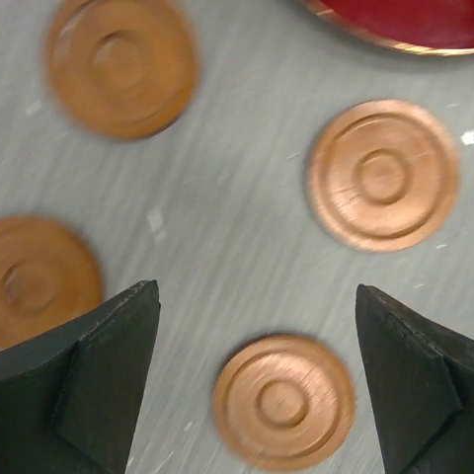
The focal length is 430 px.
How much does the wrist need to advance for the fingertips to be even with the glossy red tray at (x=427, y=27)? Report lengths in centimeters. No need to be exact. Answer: approximately 23 centimeters
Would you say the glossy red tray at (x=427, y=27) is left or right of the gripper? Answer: right
